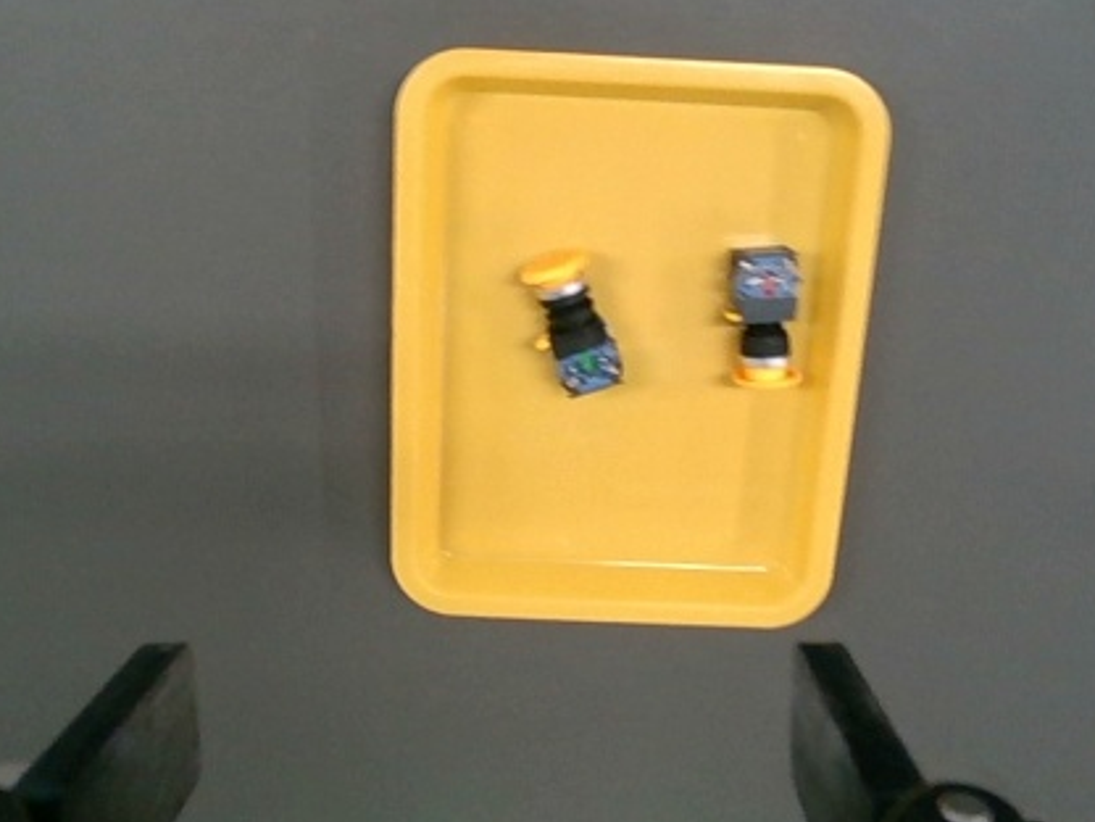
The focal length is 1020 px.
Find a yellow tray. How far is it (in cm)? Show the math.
Pixel: (677, 493)
Opposite edges: (617, 619), (646, 59)
Size in pixels = √((646 - 617)² + (619 - 59)²) = 561 px
True size ≈ 33.3 cm
Depth = focal length × true size / size in pixels = 1020 × 33.3 / 561 = 60.5 cm
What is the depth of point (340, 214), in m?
0.588
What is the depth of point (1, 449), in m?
0.624
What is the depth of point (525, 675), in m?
0.663
